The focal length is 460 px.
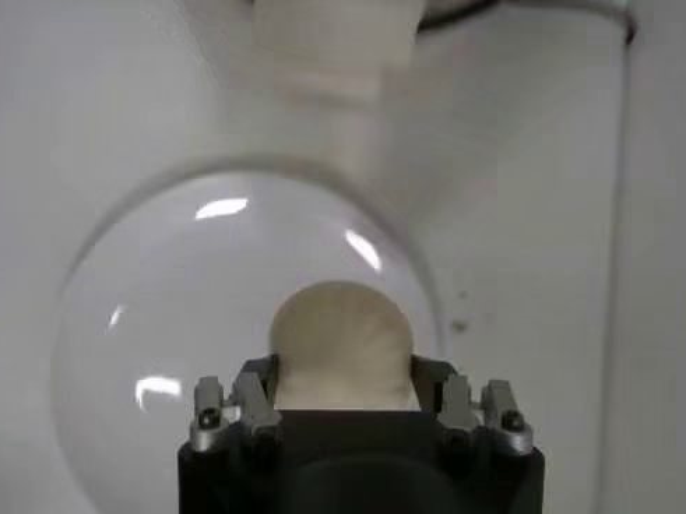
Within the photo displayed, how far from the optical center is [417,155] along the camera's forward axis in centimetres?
42.5

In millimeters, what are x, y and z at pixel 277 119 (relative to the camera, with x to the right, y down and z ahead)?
(-59, -122, 405)

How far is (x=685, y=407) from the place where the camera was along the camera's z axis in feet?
1.228

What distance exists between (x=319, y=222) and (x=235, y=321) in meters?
0.112

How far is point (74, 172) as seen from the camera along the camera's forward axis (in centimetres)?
37.5

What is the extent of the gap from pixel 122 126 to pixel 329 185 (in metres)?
0.185

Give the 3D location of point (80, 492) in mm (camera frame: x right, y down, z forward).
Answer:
(-216, 193, 362)

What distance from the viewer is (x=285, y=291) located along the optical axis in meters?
0.396

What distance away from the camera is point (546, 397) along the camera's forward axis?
0.436 metres

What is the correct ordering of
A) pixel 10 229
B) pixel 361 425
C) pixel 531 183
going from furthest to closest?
pixel 531 183
pixel 10 229
pixel 361 425

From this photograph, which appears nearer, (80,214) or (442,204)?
(80,214)

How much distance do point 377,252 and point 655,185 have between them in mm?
262

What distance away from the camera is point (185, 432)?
37.9cm

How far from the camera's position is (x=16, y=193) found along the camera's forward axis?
36.7 centimetres

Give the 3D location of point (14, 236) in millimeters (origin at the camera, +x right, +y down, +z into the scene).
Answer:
(-272, -17, 365)

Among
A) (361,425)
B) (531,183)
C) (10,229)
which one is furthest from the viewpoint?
(531,183)

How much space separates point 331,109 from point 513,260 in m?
0.219

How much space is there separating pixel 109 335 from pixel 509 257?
1.183 ft

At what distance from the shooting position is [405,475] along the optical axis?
5.18 inches

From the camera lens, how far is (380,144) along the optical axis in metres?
0.419

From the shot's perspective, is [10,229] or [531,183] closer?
[10,229]

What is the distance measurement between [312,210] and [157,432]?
228mm

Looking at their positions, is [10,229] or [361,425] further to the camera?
[10,229]
